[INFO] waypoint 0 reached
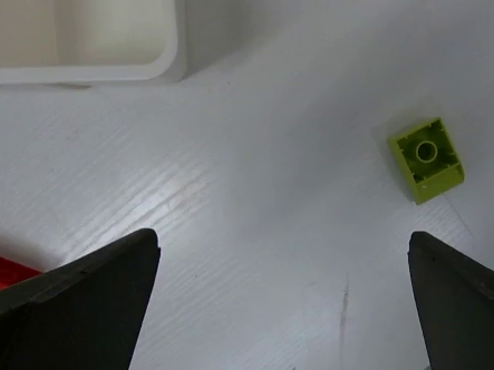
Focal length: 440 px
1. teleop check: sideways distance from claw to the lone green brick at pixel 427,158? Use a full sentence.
Relative to the jaws, the side-to-side position of the lone green brick at pixel 427,158 is 3.3 inches to the right.
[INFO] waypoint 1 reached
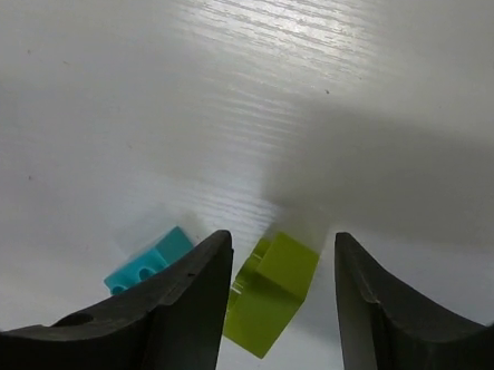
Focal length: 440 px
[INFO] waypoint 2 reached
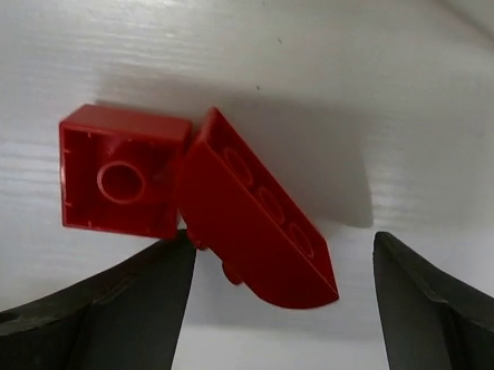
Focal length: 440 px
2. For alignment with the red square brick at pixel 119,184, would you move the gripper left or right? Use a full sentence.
Relative to my fingers, the red square brick at pixel 119,184 is on my left.
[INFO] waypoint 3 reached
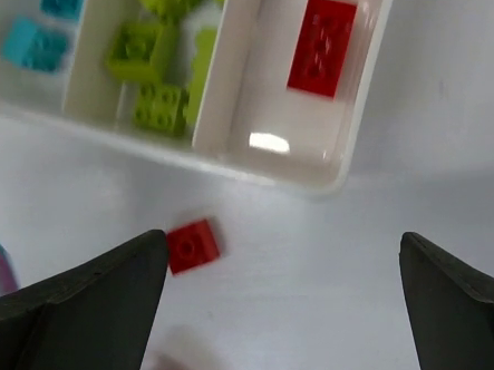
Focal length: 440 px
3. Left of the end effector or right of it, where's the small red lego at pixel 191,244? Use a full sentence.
The small red lego at pixel 191,244 is positioned to the gripper's left.
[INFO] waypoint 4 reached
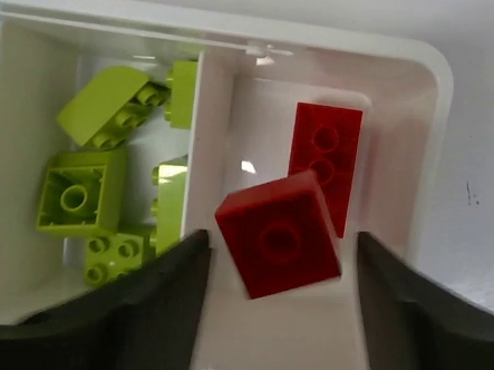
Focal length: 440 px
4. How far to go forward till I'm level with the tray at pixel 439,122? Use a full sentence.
The axial distance from the jaws to the tray at pixel 439,122 is 1.1 inches.
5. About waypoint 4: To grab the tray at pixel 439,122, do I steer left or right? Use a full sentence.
Compared with the jaws, the tray at pixel 439,122 is off to the right.
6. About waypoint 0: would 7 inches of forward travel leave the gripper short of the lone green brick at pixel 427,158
no
